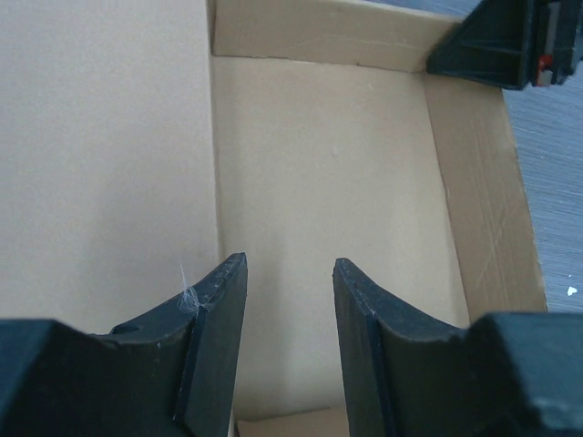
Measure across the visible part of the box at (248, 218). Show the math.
Real size ~ 31.9 cm
Edge pixels: (8, 218), (529, 218)
Size in pixels = 529 - 8 = 521 px
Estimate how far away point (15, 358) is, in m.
0.033
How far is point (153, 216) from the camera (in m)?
0.227
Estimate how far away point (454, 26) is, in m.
0.252
